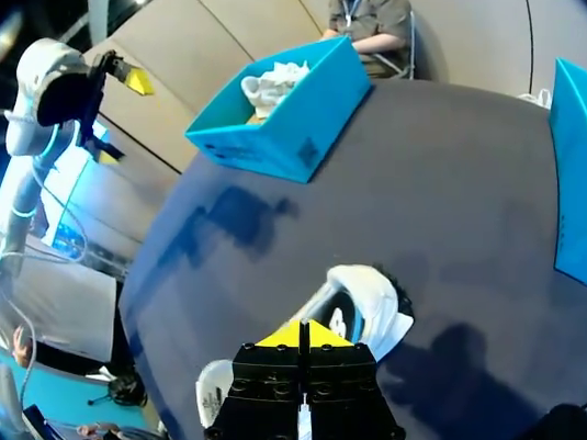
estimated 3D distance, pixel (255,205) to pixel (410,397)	409 millimeters
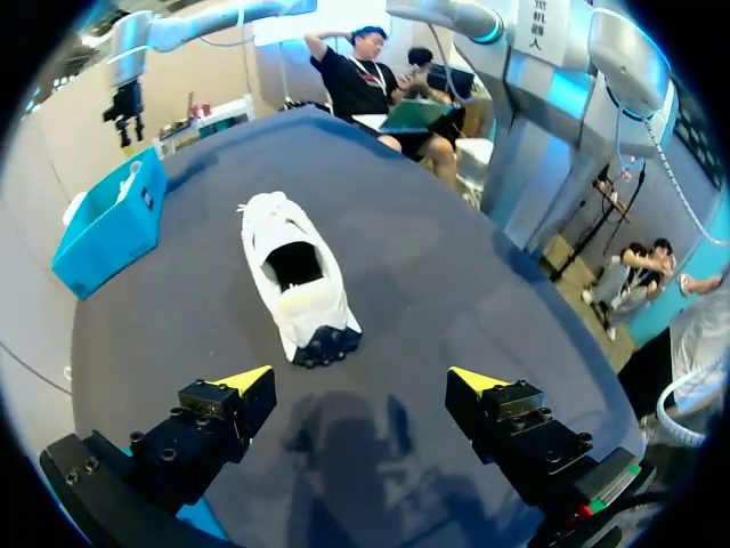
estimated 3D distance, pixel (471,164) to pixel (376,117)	717 millimeters
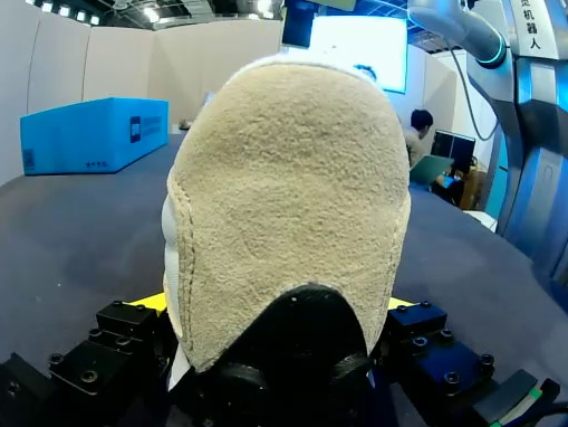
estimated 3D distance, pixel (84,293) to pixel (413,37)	4316 millimeters
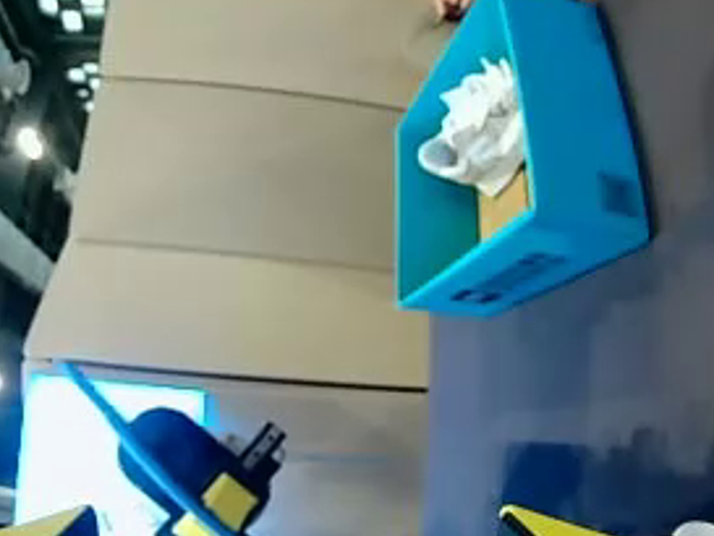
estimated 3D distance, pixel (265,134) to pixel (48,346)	1344 millimeters
